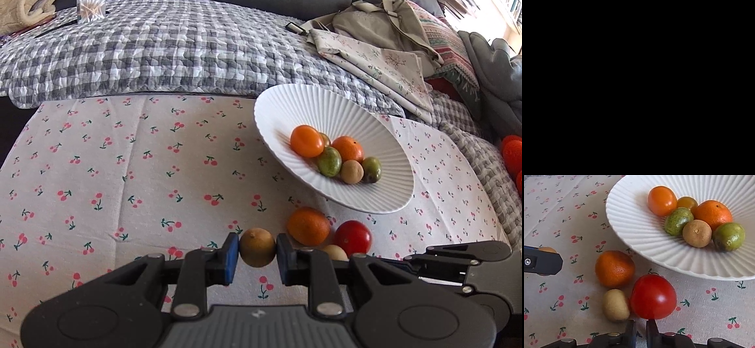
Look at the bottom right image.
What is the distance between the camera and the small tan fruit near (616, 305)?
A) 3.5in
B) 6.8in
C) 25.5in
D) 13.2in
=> B) 6.8in
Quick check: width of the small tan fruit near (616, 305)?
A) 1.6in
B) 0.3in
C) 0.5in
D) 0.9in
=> D) 0.9in
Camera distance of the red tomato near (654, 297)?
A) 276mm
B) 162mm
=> B) 162mm
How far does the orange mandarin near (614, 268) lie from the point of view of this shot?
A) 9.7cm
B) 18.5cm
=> B) 18.5cm
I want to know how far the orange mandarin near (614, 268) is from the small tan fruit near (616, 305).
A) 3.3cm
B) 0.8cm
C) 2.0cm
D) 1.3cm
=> A) 3.3cm
